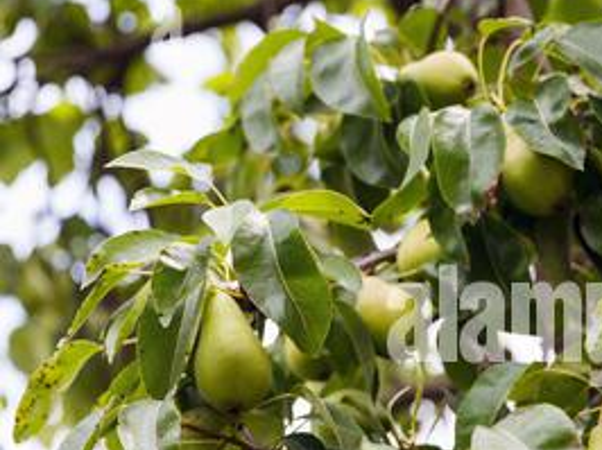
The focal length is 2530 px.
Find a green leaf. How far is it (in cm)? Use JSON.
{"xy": [173, 333], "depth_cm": 149.5}
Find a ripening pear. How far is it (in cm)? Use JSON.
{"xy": [229, 358], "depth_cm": 148.5}
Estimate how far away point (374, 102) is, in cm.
173.2
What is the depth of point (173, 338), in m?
1.496
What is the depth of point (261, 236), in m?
1.486
